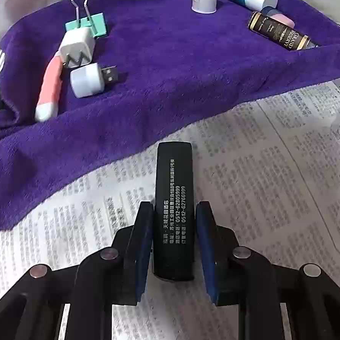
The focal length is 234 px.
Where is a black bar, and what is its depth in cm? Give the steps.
Location: (173, 205)
Endpoints: (155, 210), (193, 211)
Size in the image = √((193 - 155)² + (211 - 210)²) = 38 px
Physical size ≈ 2.0 cm
Depth = focal length · physical size / size in the image = 234 · 2.0 / 38 = 12.3 cm
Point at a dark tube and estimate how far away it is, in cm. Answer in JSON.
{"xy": [283, 32], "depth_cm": 19.6}
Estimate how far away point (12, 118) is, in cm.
12.9
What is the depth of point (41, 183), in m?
0.129
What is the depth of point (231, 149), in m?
0.149
